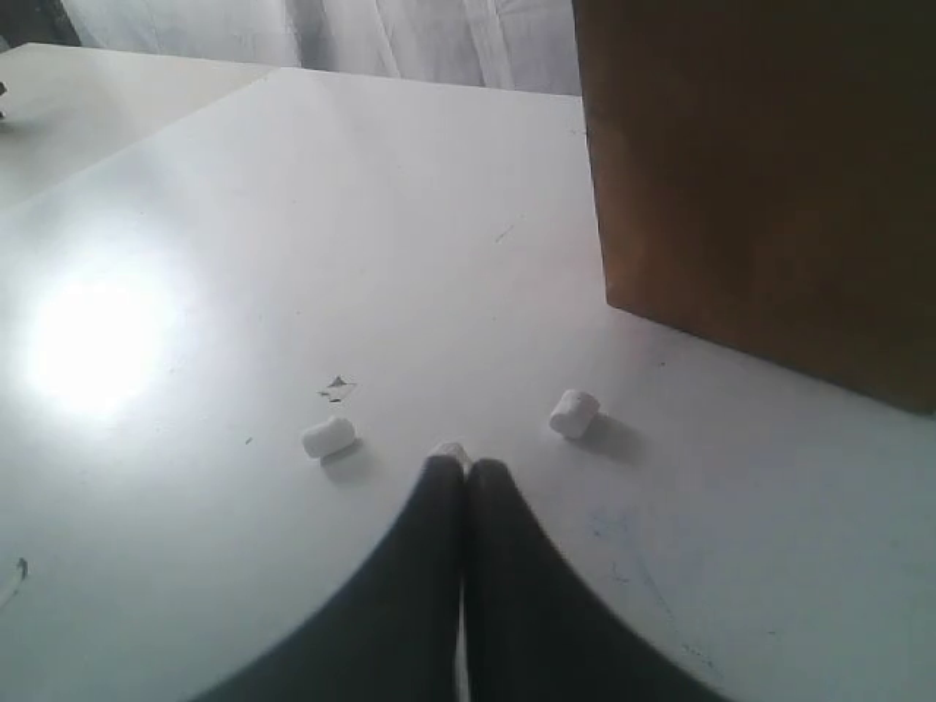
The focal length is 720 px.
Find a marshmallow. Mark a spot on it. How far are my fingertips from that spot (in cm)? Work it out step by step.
Where the fingertips would meet: pixel (463, 512), depth: about 12.0 cm
Marshmallow: pixel (576, 408), depth: about 44.2 cm
Forward = object depth - fingertip depth = 44.2 - 12.0 = 32.2 cm
Right of the fingertips: about 6.8 cm
Down from the fingertips: about 2.2 cm
Total distance = sqrt(forward^2 + right^2 + down^2) = sqrt(32.2^2 + 6.8^2 + 2.2^2) = 33.0 cm
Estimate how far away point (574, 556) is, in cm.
38.3
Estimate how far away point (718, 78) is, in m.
0.369
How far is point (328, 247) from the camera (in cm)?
73.7
